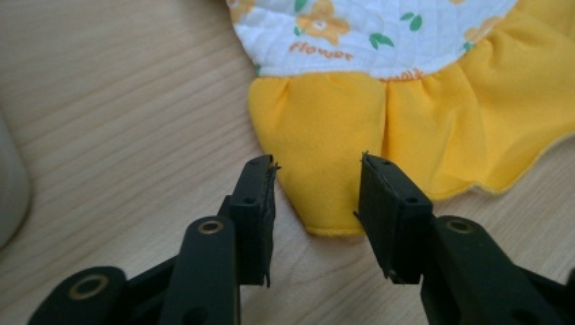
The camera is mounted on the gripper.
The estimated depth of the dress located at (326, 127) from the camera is 11.8 centimetres.
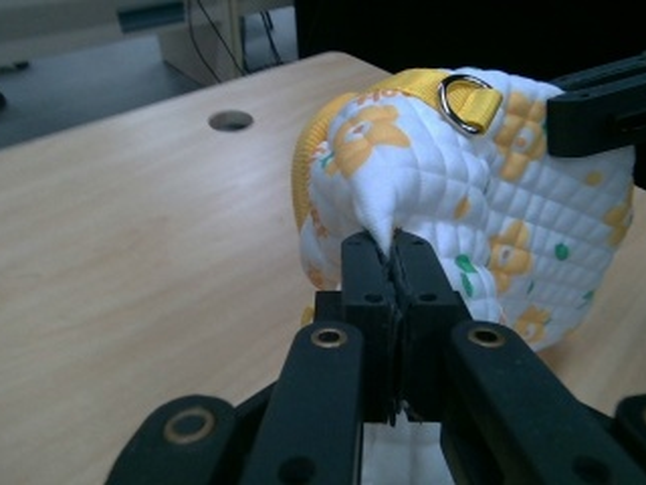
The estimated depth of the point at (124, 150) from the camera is 44.3 centimetres.
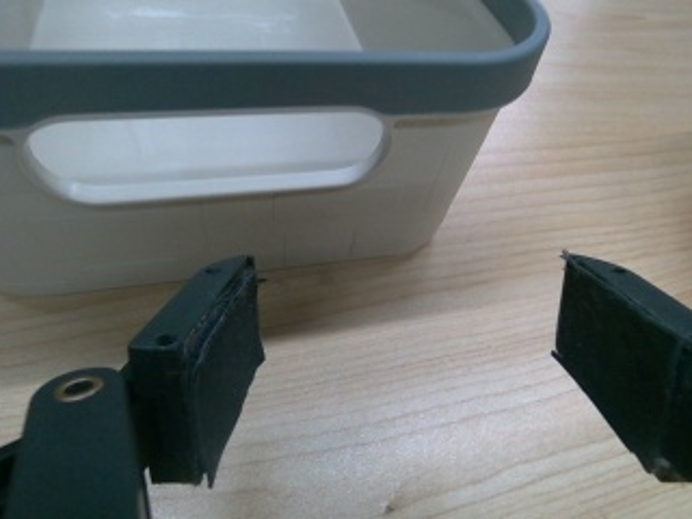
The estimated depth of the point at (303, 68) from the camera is 10.7 centimetres.
